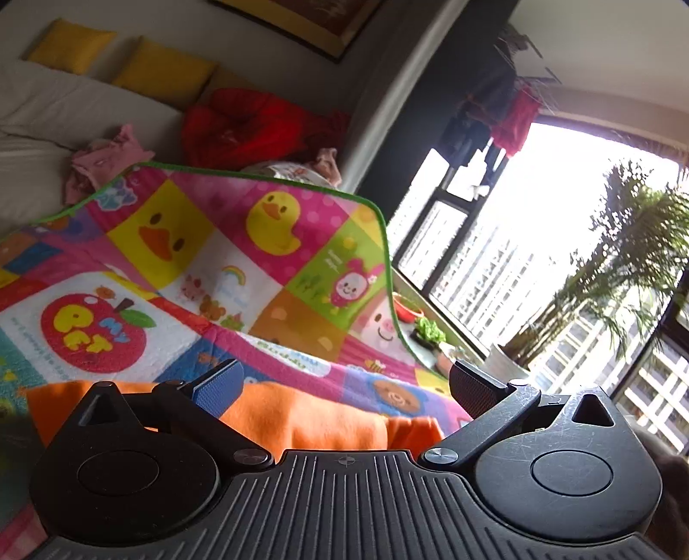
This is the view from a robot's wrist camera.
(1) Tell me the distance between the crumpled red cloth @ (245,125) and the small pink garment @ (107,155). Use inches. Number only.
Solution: 17.9
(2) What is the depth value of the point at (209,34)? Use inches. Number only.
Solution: 37.9
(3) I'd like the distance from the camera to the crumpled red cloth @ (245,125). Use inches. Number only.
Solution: 36.8
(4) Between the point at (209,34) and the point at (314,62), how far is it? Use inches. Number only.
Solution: 19.0
